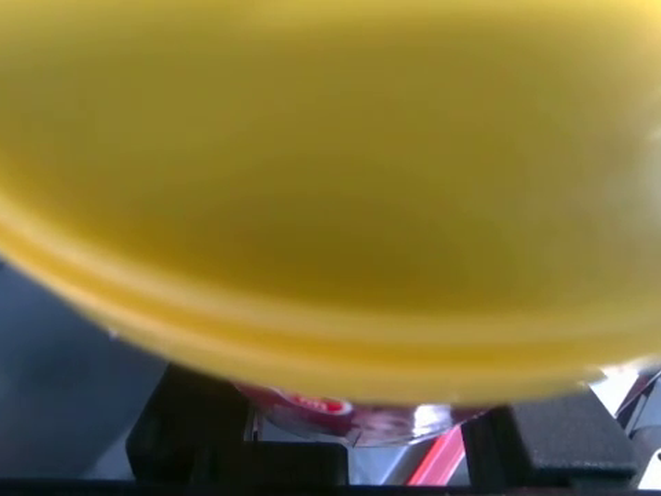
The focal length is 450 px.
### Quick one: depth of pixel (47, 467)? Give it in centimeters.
25

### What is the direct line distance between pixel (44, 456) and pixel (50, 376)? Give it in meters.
0.05

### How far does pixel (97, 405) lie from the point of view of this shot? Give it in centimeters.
27

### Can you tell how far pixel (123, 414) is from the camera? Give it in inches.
10

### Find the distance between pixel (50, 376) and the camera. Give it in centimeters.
28

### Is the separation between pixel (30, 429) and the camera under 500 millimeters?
Yep.

